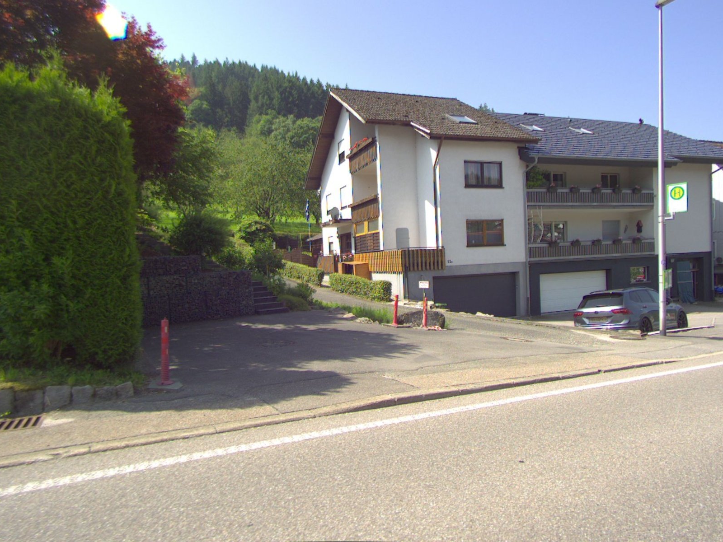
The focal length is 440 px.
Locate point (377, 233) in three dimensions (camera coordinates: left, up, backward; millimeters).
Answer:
(-814, 1816, -22629)

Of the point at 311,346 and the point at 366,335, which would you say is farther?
the point at 366,335

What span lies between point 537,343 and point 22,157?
29.7ft

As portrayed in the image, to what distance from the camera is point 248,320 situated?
37.3 feet

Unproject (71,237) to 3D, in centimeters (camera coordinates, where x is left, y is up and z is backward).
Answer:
(352, 39, -527)

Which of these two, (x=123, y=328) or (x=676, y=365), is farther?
(x=676, y=365)

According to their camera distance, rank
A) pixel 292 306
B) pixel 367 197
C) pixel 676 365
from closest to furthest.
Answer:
pixel 676 365 → pixel 292 306 → pixel 367 197

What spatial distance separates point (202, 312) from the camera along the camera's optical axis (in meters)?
12.3

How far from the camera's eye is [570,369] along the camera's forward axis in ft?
22.6

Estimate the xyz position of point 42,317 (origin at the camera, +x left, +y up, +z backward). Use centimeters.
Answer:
(364, -50, -493)

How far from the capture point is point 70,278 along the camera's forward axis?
17.3 feet

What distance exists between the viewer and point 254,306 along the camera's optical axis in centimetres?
1338

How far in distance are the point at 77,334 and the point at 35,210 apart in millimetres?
1493

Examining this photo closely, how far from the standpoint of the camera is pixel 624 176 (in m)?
27.7

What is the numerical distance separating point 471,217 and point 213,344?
668 inches

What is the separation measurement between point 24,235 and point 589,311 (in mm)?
13926

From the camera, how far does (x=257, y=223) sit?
38067 millimetres

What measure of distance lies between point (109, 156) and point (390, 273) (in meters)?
16.7

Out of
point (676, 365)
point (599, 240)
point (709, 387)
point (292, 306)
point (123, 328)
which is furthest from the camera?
point (599, 240)

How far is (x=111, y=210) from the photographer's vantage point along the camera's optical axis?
549 cm

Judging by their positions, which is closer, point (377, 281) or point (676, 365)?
point (676, 365)

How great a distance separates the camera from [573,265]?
960 inches

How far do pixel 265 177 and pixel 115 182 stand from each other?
139ft
